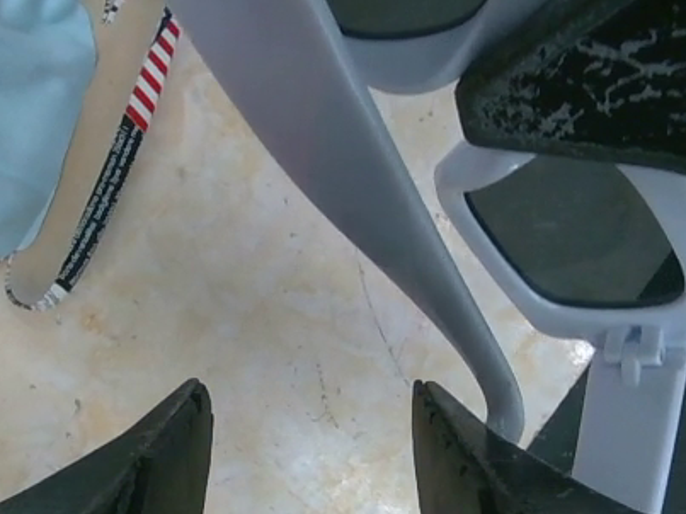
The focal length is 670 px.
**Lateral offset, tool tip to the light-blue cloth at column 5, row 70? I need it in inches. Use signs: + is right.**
-5

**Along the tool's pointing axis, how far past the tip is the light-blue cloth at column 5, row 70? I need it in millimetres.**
174

